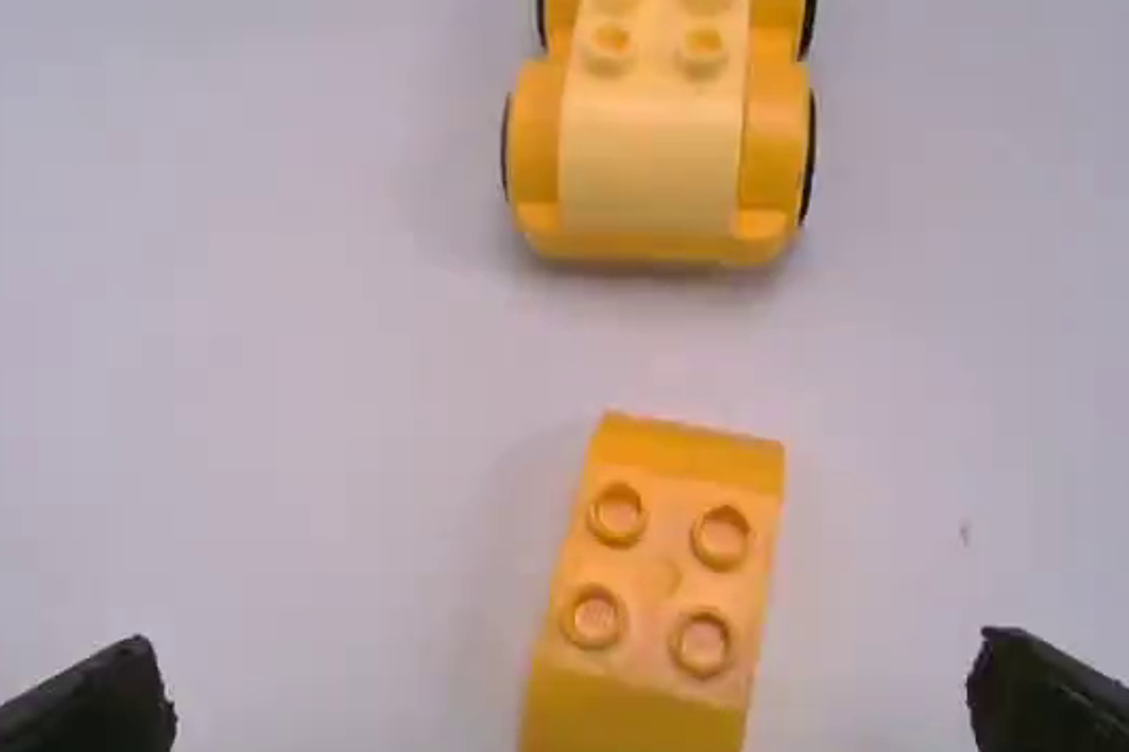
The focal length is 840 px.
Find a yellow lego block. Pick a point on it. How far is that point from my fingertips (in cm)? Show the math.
Where the fingertips would meet: at (571, 678), depth ≈ 9.5 cm
Yellow lego block: at (646, 650), depth ≈ 11.4 cm
Forward = object depth - fingertip depth = 11.4 - 9.5 = 1.9 cm
Right of the fingertips ≈ 1.0 cm
Down from the fingertips ≈ 0.3 cm
Total distance = √(forward² + right² + down²) = √(1.9² + 1.0² + 0.3²) = 2.2 cm
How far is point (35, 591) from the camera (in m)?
0.157
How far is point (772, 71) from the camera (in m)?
0.150
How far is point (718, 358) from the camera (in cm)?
16.4
